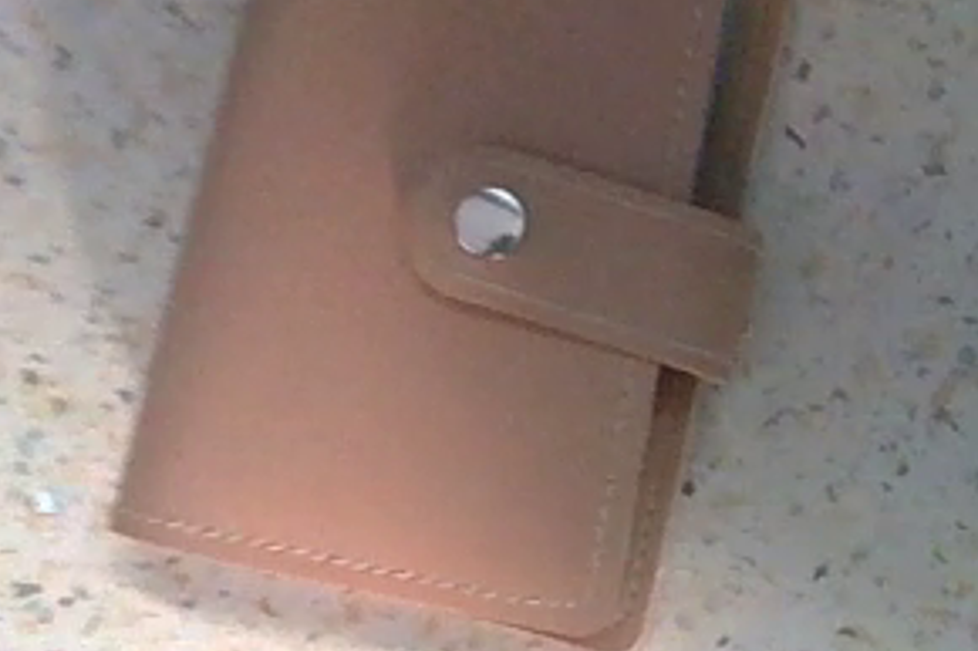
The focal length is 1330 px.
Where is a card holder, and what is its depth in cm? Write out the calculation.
Position in the image: (436, 247)
Endpoints: (203, 162), (745, 301)
Size in pixels = √((745 − 203)² + (301 − 162)²) = 560 px
Actual size ≈ 8.0 cm
Distance from the camera = focal length × actual size / size in pixels = 1330 × 8.0 / 560 = 19.0 cm
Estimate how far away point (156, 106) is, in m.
0.214
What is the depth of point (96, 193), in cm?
21.3
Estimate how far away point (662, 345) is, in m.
0.178
